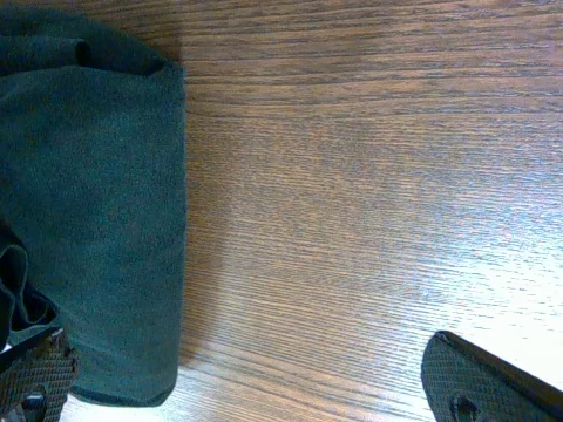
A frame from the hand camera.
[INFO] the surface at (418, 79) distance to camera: 150mm.
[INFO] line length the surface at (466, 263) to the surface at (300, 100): 100mm.
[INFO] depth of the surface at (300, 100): 165mm.
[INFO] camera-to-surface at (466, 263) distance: 170mm.
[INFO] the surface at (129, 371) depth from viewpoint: 210mm.
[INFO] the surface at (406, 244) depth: 175mm.
